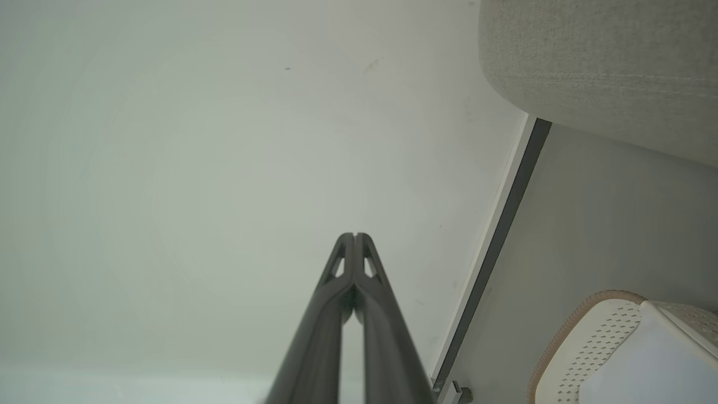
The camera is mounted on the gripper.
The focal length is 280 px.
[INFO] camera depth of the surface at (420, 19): 20.2 in
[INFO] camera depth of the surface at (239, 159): 24.1 in
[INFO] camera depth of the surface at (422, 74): 22.1 in
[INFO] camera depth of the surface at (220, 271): 29.6 in
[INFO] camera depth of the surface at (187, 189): 25.0 in
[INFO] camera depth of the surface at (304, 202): 26.7 in
